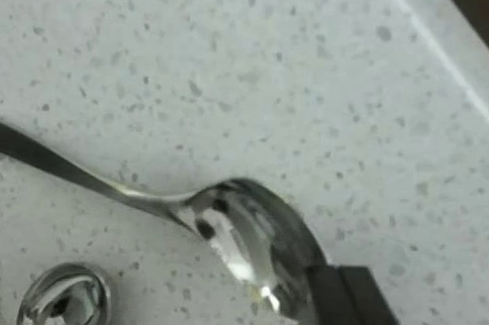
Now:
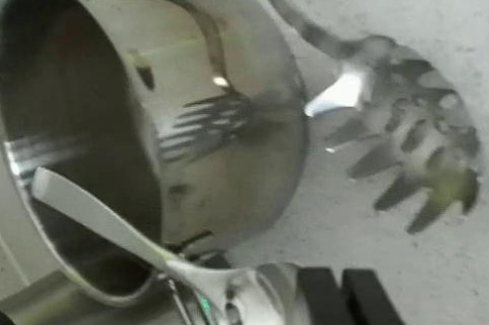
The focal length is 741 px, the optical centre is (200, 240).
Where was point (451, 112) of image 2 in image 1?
out of view
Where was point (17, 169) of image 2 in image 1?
out of view
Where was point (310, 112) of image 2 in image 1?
out of view
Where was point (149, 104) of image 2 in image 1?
out of view
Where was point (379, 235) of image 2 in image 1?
out of view
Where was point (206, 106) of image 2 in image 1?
out of view
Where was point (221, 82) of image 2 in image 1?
out of view
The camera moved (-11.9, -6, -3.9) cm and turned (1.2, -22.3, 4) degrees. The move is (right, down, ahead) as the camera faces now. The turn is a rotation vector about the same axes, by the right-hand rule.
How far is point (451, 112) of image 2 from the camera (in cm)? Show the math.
In image 1: out of view, so can't triangulate
Estimated depth: about 29.5 cm
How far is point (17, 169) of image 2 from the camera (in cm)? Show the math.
In image 1: out of view, so can't triangulate
Estimated depth: about 43.6 cm
